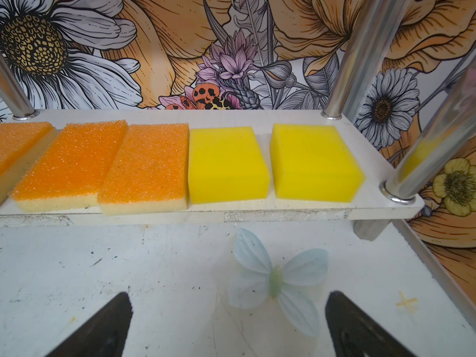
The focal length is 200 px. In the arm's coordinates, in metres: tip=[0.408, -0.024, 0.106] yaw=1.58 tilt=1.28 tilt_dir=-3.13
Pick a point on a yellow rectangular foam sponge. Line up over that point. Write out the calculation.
Yellow rectangular foam sponge: at (316, 170)
Going straight down, the gripper lands at: (229, 350)
Gap right in the image ≈ 0.076 m
Gap up in the image ≈ 0.103 m
Image right, in the arm's axes = (cos(yaw), sin(yaw)) = (cos(1.58), sin(1.58)) = (-0.009, 1.000)
Image up, in the arm's axes = (-sin(yaw), cos(yaw)) = (-1.000, -0.009)
Move = gap right · image right + gap up · image up = 0.076 · (-0.009, 1.000) + 0.103 · (-1.000, -0.009) = (-0.104, 0.075) m
Goal = tip + move = (0.408, -0.024) + (-0.104, 0.075) = (0.304, 0.051) m
Length of the move = √((-0.104)² + 0.075²) = 0.128 m
Lined up already (within 0.02 m)? 0.128 ≥ 0.02, so no
